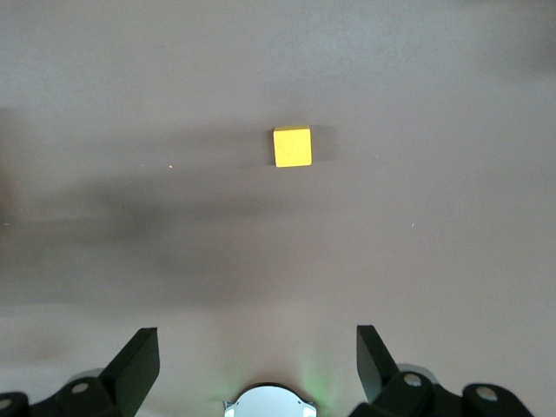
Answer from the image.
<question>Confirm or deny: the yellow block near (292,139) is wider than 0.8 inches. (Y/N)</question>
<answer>Y</answer>
